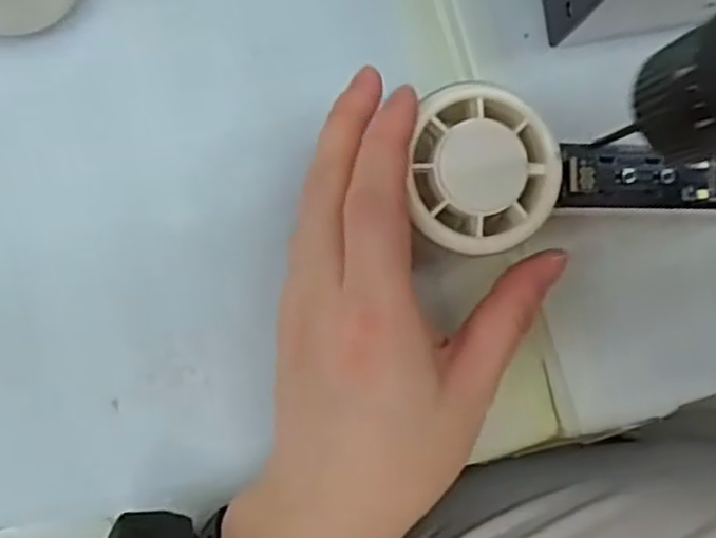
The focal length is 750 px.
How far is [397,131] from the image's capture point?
0.771 feet

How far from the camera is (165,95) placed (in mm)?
310

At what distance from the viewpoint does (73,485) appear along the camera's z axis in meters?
0.305

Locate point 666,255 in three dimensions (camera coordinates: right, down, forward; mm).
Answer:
(125, -6, 311)

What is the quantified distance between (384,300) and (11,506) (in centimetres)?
19.5

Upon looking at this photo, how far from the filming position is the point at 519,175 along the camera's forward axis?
25.2 cm

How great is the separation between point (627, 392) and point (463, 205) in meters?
0.123

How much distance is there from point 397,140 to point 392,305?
5.2cm

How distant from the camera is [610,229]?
31.3 cm

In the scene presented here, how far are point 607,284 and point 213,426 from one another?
0.569 ft

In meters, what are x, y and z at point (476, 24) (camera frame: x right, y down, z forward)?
(0.048, -0.100, 0.309)

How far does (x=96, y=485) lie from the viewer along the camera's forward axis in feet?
1.000

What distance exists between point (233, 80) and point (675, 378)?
22.0 cm

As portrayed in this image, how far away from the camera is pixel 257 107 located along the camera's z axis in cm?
31.4

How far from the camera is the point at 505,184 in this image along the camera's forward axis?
25.1 cm

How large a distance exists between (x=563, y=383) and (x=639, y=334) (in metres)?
0.038

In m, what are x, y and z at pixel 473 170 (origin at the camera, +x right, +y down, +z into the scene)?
(0.038, -0.033, 0.249)

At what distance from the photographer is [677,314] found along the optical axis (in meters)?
0.311
